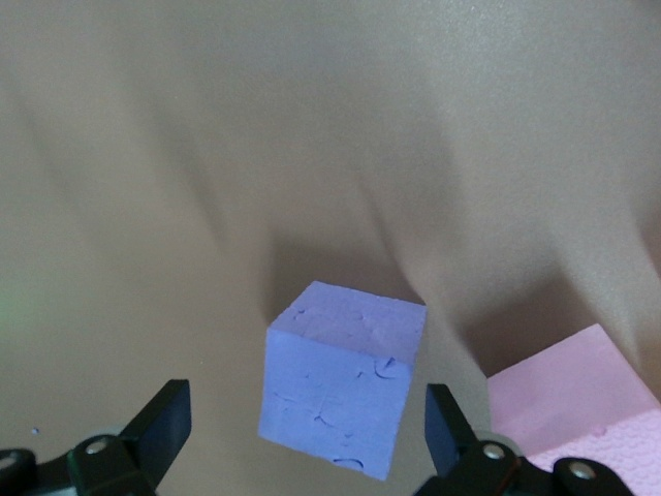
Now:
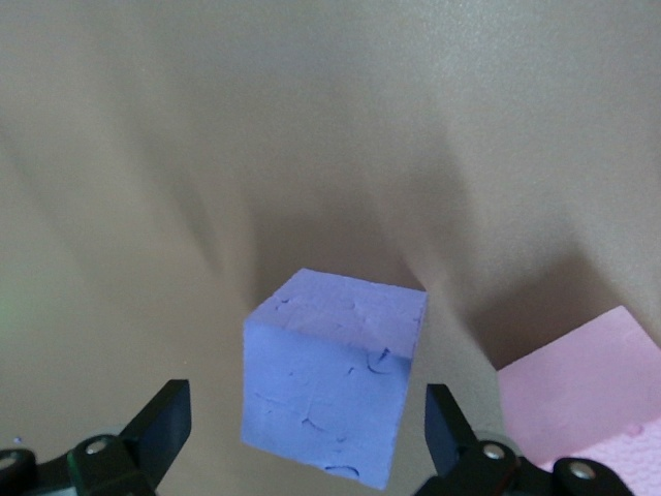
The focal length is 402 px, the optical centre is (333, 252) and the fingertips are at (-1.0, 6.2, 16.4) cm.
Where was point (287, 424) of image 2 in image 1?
[301, 420]
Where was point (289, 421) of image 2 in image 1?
[303, 418]
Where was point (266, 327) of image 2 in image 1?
[286, 334]
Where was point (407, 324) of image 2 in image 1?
[409, 335]
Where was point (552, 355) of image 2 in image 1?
[535, 366]
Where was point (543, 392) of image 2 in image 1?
[527, 397]
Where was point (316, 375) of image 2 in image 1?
[329, 378]
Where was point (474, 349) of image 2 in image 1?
[467, 358]
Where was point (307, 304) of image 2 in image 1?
[321, 314]
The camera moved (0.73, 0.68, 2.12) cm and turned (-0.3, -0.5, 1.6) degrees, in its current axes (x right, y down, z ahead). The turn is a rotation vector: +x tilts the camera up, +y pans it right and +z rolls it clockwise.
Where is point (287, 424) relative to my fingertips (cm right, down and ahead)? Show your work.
Match in image 1: (301, 420)
Lens distortion: small
Corrected for the turn = (301, 420) rotated by (0.3, 0.5, -1.6) degrees = (309, 418)
Parallax in x = 309 - 287 = 22 px
Pixels from centre = 309 - 333 = -24 px
Depth = (focal length * move right - pixels from centre * move ahead) / parallax = (402 * 0.73 - (-24) * 2.12) / 22 = (293.46 - (-50.88)) / 22 = 344.34 / 22 = 15.7 cm
Right of the camera = (x - centre x) * depth / focal length = (287 - 333) * 15.7 / 402 = -1.8 cm
Down from the camera = (y - centre y) * depth / focal length = (424 - 252) * 15.7 / 402 = 6.7 cm
From the fingertips = (right, down, depth) - fingertips = (-1.8, 6.7, 15.7) - (-1.0, 6.2, 16.4) = (-0.8, 0.5, -0.7) cm
Between the fingers? yes
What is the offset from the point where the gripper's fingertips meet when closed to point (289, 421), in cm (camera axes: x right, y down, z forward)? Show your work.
Match in image 1: (303, 418)
Lens distortion: small
Corrected for the turn = (303, 418) rotated by (0.3, 0.5, -1.6) degrees = (311, 416)
Parallax in x = 311 - 289 = 22 px
Pixels from centre = 311 - 333 = -22 px
Depth = (focal length * move right - pixels from centre * move ahead) / parallax = (402 * 0.73 - (-22) * 2.12) / 22 = (293.46 - (-46.64)) / 22 = 340.1 / 22 = 15.5 cm
Right of the camera = (x - centre x) * depth / focal length = (289 - 333) * 15.5 / 402 = -1.7 cm
Down from the camera = (y - centre y) * depth / focal length = (421 - 252) * 15.5 / 402 = 6.5 cm
From the fingertips = (right, down, depth) - fingertips = (-1.7, 6.5, 15.5) - (-1.0, 6.2, 16.4) = (-0.7, 0.3, -0.9) cm
Between the fingers? yes
